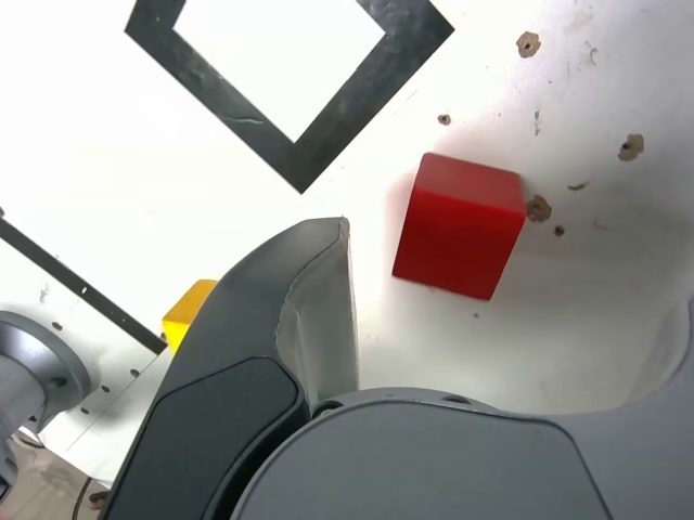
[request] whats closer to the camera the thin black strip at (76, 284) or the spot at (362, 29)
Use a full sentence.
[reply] Of the thin black strip at (76, 284) and the spot at (362, 29), the camera is closer to the spot at (362, 29).
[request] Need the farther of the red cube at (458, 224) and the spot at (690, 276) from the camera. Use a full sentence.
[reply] When the red cube at (458, 224) and the spot at (690, 276) are compared by camera distance, the farther is the spot at (690, 276).
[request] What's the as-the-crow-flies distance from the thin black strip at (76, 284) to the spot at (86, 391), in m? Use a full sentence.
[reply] The 3D distance between the thin black strip at (76, 284) and the spot at (86, 391) comes to 0.122 m.
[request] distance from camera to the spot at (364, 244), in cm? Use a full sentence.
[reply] From where the picture was taken, the spot at (364, 244) is about 21.4 cm away.
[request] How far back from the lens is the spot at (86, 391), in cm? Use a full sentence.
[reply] The spot at (86, 391) appears at a camera distance of 36.1 cm.
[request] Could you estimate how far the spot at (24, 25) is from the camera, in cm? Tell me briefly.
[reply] The depth of the spot at (24, 25) is 20.0 cm.
